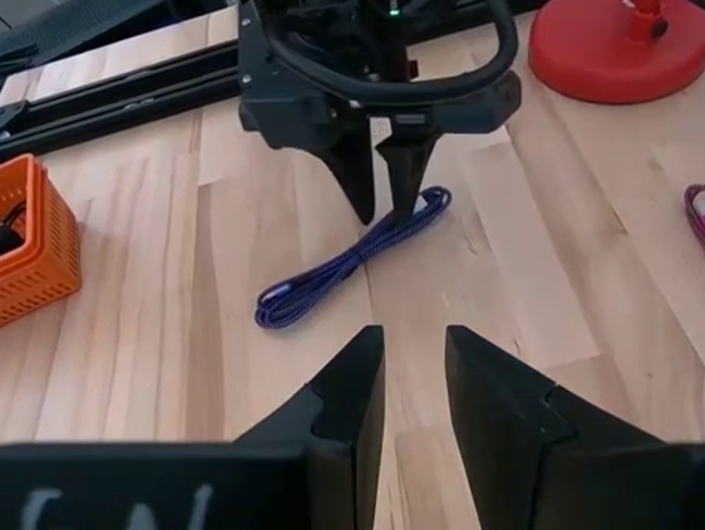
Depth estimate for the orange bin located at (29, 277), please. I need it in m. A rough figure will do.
0.37
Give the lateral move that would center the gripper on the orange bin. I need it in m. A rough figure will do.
left: 0.28
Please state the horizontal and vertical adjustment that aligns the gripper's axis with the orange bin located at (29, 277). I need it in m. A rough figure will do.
left: 0.28; down: 0.08
